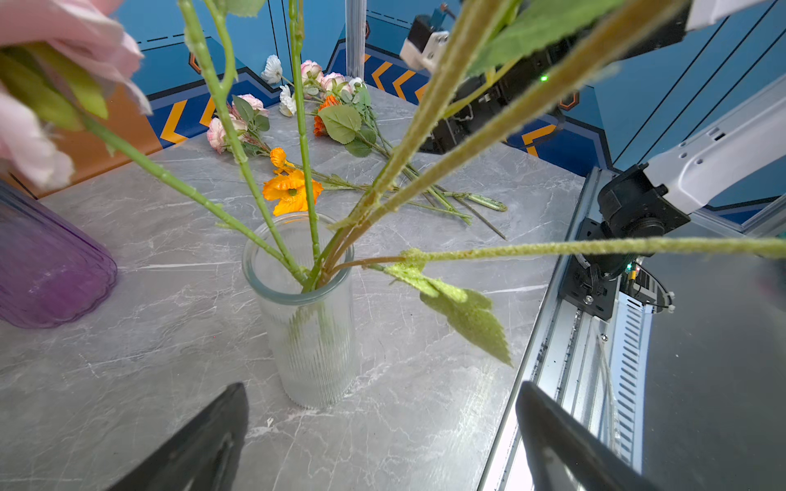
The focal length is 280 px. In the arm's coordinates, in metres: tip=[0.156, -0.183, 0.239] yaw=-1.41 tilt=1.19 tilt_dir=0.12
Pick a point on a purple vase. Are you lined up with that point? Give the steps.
Purple vase: pixel (58, 271)
Spot straight below the gripper: (358, 466)
Error right in the image ≈ -0.337 m
Error up in the image ≈ 0.155 m
Image right, in the arm's axes = (cos(yaw), sin(yaw)) = (cos(-1.41), sin(-1.41)) = (0.160, -0.987)
Image up, in the arm's axes = (-sin(yaw), cos(yaw)) = (0.987, 0.160)
Move = error right * image right + error up * image up = -0.337 * (0.160, -0.987) + 0.155 * (0.987, 0.160) = (0.099, 0.357) m
New position = tip + move = (0.156, -0.183) + (0.099, 0.357) = (0.255, 0.174) m
Distance to move = sqrt(0.099^2 + 0.357^2) = 0.370 m
Lined up (within 0.02 m)? 0.370 >= 0.02, so no
